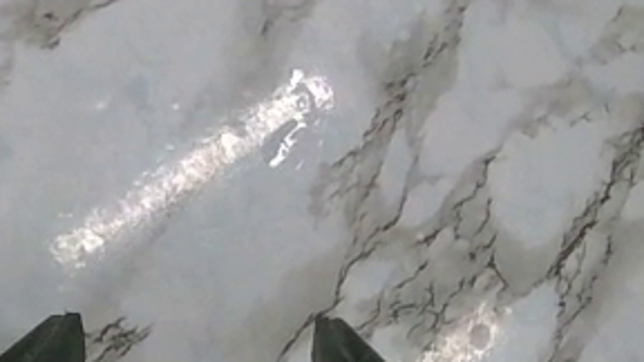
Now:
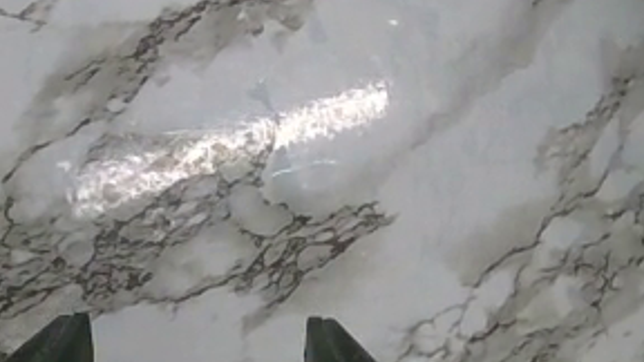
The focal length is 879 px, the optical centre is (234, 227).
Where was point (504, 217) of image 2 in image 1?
[288, 285]
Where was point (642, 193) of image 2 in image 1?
[456, 202]
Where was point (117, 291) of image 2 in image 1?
out of view
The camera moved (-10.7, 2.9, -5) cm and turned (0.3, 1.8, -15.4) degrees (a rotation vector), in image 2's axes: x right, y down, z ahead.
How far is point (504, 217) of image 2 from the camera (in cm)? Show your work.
Match in image 1: (288, 285)
Lens distortion: small
Without the rotation = (288, 285) rotated by (-0.3, -1.8, 15.4) degrees = (243, 298)
Parallax in x = 243 - 504 = -261 px
Pixels from centre = 243 - 234 = 9 px
Depth = (focal length · move right - pixels from centre · move ahead) / parallax = (879 · (-10.7) - 9 · (-5)) / (-261) = (-9405.3 - (-45)) / (-261) = -9360.3 / (-261) = 35.9 cm
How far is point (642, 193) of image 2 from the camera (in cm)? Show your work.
Match in image 1: (456, 202)
Lens distortion: small
Without the rotation = (456, 202) rotated by (-0.3, -1.8, 15.4) degrees = (425, 262)
Parallax in x = 425 - 642 = -217 px
Pixels from centre = 425 - 234 = 191 px
Depth = (focal length · move right - pixels from centre · move ahead) / parallax = (879 · (-10.7) - 191 · (-5)) / (-217) = (-9405.3 - (-955)) / (-217) = -8450.3 / (-217) = 38.9 cm
